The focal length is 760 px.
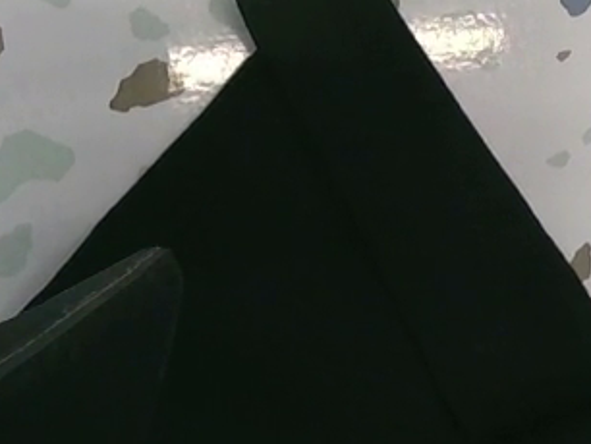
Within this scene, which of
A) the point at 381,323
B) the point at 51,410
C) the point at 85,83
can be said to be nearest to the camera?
the point at 51,410

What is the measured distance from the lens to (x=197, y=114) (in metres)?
0.20

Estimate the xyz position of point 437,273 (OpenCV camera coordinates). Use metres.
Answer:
(0.041, 0.015, 0.216)

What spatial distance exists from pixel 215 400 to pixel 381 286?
0.175ft

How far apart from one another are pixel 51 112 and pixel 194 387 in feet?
0.26

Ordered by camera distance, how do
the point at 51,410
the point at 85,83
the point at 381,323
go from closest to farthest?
1. the point at 51,410
2. the point at 85,83
3. the point at 381,323

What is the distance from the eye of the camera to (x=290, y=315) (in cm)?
21.3

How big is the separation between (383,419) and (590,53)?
12.9 cm

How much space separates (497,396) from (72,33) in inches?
6.18

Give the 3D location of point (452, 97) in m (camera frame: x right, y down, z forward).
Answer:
(0.045, -0.036, 0.211)

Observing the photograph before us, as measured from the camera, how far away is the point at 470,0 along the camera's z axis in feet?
0.69

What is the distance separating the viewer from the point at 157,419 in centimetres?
21.1

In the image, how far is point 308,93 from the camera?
201mm

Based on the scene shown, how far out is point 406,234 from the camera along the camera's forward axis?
0.697 feet

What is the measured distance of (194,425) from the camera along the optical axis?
0.698 ft

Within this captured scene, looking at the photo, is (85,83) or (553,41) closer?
(85,83)

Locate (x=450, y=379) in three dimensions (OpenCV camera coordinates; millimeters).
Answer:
(46, 47, 225)

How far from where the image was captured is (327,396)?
0.717 feet

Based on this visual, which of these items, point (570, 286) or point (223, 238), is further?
point (570, 286)

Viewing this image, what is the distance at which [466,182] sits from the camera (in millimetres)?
214

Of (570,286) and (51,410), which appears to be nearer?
(51,410)

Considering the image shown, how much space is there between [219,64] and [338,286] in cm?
6.9

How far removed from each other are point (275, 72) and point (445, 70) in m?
0.05
